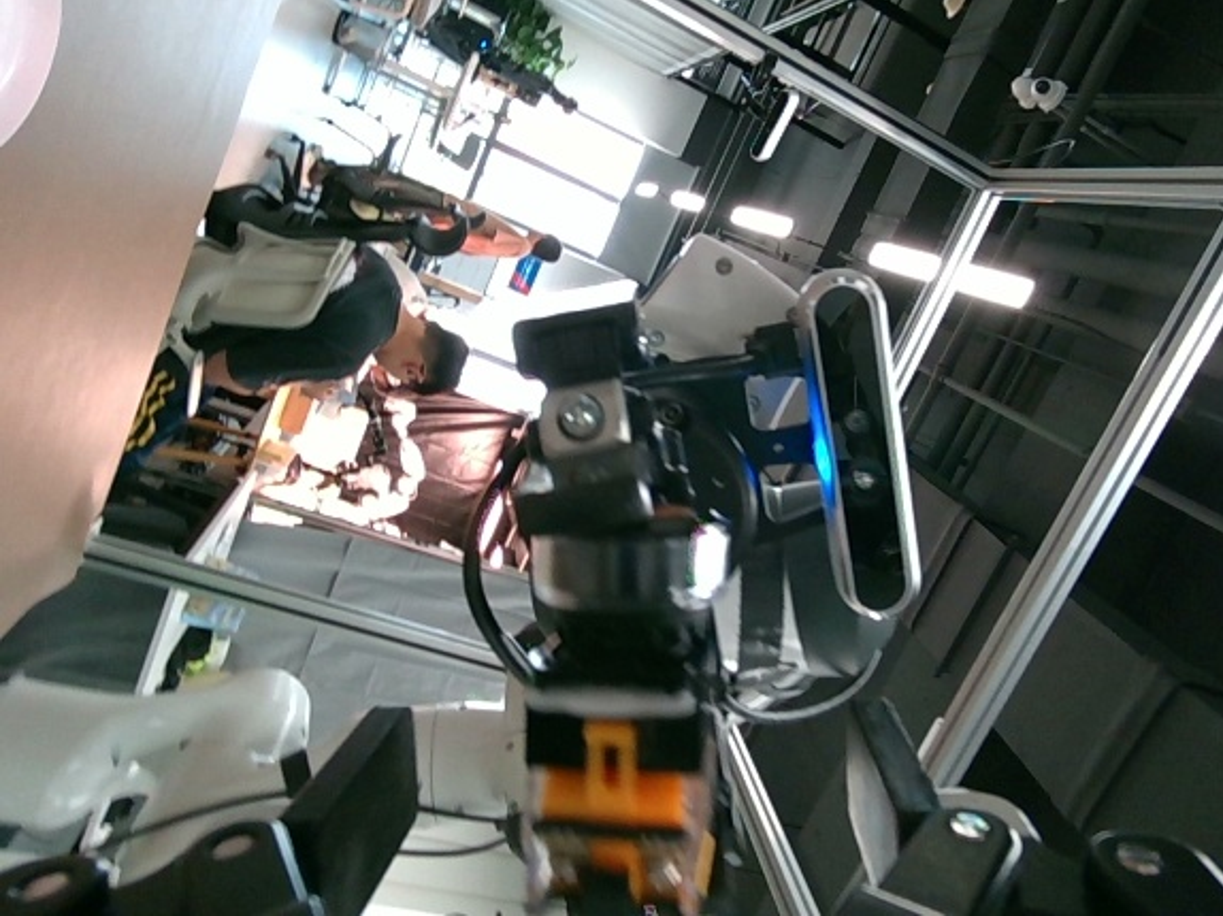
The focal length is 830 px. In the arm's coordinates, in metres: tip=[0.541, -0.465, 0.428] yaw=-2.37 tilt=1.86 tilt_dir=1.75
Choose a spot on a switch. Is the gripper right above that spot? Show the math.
Switch: at (618, 799)
Where the gripper would land: left of the picture
Error right in the picture ≈ -0.070 m, ignoring height (the point only appears right of the landing spot because of the viewpoint)
Error up in the picture ≈ -0.016 m
Picture right, in the arm's axes = (cos(yaw), sin(yaw)) = (cos(-2.37), sin(-2.37)) = (-0.717, -0.697)
Picture up, in the arm's axes = (-sin(yaw), cos(yaw)) = (0.697, -0.717)
Move = error right * picture right + error up * picture up = -0.070 * (-0.717, -0.697) + (-0.016) * (0.697, -0.717) = (0.039, 0.060) m
Target = tip + move = (0.541, -0.465) + (0.039, 0.060) = (0.580, -0.405) m
Length of the move = sqrt(0.039^2 + 0.060^2) = 0.072 m
Lined up (within 0.02 m)? 0.072 >= 0.02, so no
